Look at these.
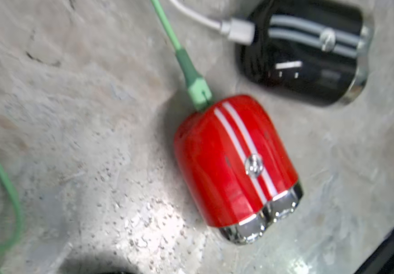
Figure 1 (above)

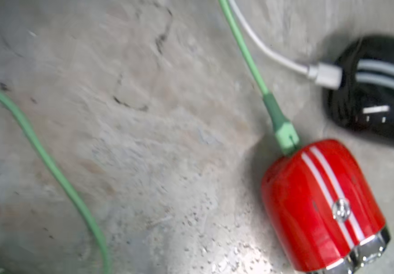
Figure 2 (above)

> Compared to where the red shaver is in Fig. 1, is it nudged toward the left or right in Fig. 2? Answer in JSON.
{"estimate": "right"}
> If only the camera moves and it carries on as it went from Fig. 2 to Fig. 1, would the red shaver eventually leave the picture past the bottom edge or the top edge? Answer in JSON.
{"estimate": "the top edge"}
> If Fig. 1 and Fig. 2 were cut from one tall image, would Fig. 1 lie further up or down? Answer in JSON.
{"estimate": "down"}
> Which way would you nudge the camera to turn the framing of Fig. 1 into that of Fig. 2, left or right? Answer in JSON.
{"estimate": "left"}
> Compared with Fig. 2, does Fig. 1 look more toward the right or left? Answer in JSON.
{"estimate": "right"}
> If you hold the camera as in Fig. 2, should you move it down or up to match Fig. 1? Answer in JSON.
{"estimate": "down"}
